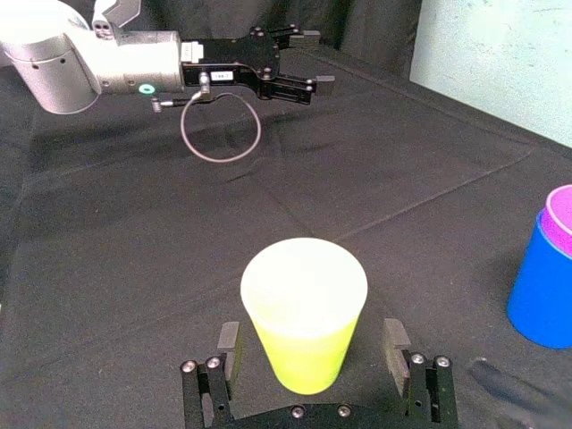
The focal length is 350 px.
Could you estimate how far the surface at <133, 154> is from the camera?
456mm
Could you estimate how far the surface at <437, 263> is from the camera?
291mm
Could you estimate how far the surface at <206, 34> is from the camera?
745mm
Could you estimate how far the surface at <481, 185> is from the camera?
370mm
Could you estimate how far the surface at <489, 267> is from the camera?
286mm
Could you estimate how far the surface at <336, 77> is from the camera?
639mm
